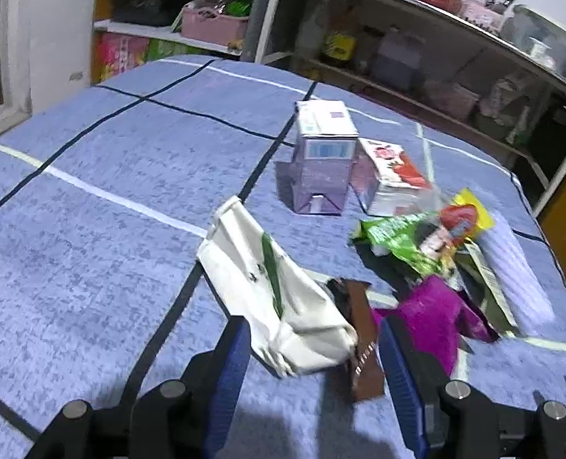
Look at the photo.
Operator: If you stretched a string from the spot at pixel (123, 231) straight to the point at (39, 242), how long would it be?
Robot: Roughly 5.8cm.
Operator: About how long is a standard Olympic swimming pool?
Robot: An Olympic swimming pool is 50 metres long.
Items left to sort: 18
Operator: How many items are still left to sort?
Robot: 18 items
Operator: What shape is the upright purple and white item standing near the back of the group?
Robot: A rectangular box
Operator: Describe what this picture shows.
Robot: Dark gripper fingers reach toward a cluster of wrappers, small boxes and other packaging on a blue surface crossed by black and pale lines, with shelves of items in the background.
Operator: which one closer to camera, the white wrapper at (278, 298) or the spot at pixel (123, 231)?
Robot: The white wrapper at (278, 298).
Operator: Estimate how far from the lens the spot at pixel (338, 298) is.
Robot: Roughly 18.8cm.
